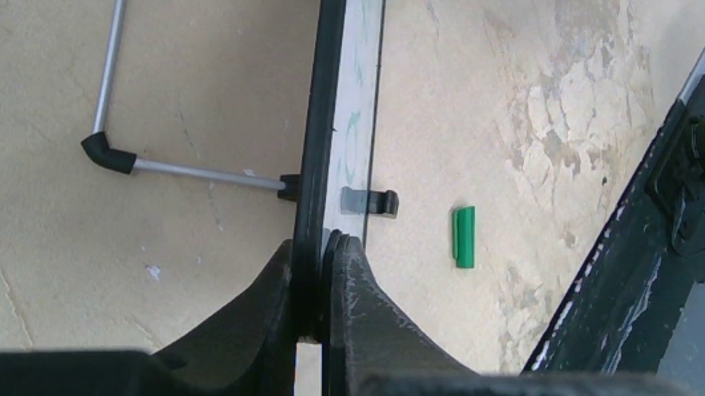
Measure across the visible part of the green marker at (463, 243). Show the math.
Physical size ≈ 3.9 cm
Edge pixels: (463, 207), (463, 267)
Size in the image = 267 − 207 = 60 px
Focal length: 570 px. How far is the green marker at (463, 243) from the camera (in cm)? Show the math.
Depth = focal length × physical size ÷ size in the image = 570 × 3.9 ÷ 60 = 37.0 cm
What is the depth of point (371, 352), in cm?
8.0
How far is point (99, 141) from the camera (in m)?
0.269
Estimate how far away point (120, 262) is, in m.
0.269
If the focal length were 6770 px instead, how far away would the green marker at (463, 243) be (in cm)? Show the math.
Depth = focal length × physical size ÷ size in the image = 6770 × 3.9 ÷ 60 = 440.1 cm
